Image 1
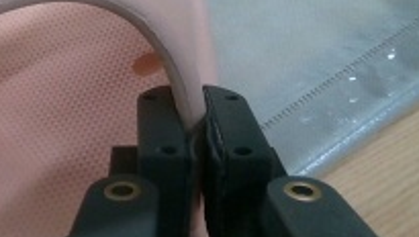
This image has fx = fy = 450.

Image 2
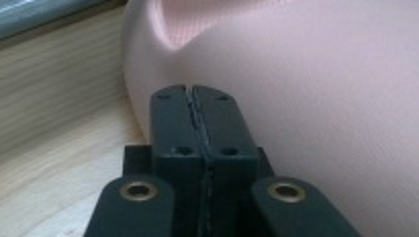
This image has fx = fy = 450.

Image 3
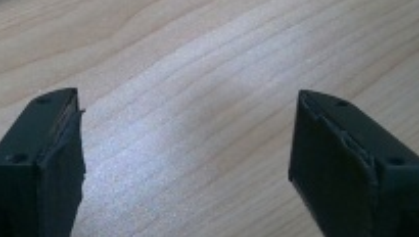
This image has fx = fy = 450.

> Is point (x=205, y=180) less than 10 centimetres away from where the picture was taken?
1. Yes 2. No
2. No
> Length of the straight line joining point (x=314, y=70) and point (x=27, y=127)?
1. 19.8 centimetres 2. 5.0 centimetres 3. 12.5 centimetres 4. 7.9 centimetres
3. 12.5 centimetres
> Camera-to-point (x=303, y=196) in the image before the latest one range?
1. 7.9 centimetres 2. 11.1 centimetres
1. 7.9 centimetres
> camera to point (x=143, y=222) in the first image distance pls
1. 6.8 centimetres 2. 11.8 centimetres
1. 6.8 centimetres
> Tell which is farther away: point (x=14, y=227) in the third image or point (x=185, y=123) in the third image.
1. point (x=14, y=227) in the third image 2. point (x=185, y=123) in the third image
2. point (x=185, y=123) in the third image
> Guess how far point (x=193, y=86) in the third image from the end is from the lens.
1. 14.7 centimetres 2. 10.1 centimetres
2. 10.1 centimetres
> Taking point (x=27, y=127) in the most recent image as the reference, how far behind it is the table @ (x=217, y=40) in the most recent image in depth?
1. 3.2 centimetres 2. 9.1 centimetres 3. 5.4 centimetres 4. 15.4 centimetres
2. 9.1 centimetres
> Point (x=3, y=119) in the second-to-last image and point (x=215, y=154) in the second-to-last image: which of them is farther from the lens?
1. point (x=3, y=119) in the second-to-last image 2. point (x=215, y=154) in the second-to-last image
1. point (x=3, y=119) in the second-to-last image
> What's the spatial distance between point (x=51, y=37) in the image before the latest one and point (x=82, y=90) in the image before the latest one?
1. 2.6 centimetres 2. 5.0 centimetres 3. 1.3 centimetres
1. 2.6 centimetres
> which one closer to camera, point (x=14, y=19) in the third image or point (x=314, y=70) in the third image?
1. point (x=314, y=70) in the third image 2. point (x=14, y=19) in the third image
2. point (x=14, y=19) in the third image
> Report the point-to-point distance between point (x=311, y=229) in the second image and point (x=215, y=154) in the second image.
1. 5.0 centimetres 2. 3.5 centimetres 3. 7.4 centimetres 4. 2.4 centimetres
4. 2.4 centimetres
